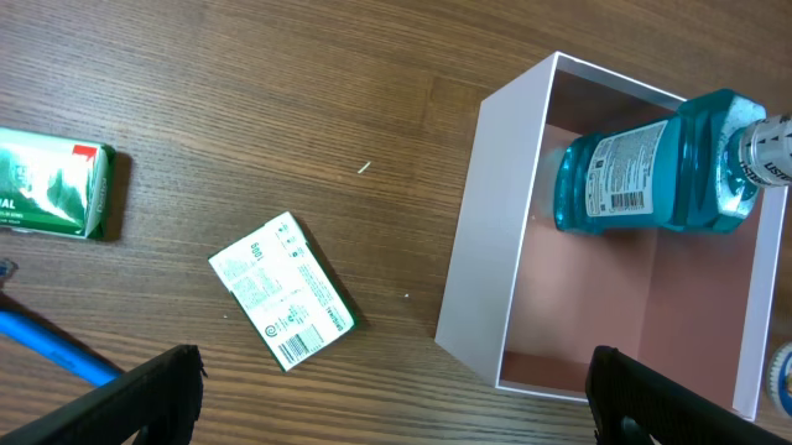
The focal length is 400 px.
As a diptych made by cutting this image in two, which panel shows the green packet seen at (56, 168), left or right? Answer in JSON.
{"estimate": "left"}
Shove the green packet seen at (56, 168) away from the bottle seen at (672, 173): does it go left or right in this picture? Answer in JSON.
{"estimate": "left"}
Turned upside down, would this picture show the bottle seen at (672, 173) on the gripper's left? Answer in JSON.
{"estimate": "yes"}
